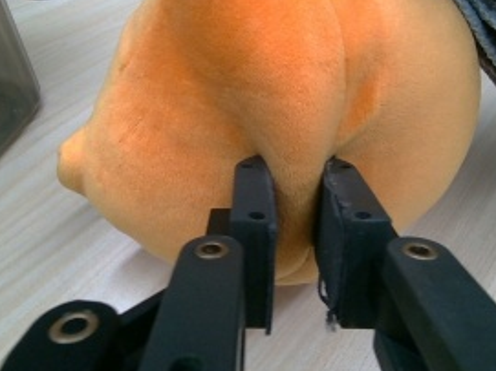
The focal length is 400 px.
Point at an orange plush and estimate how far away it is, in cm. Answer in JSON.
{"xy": [293, 61], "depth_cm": 8.8}
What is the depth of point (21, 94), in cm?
21.4
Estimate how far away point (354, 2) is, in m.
0.105
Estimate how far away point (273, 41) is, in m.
0.096
